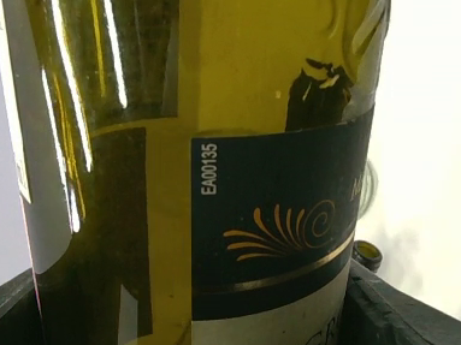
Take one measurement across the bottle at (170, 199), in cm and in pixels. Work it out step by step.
Real span ~ 6.6 cm
Endpoints: (22, 199), (359, 199)
Span in the image = 359 - 22 = 337 px
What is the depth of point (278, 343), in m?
0.091
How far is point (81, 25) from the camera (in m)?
0.067
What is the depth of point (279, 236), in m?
0.082
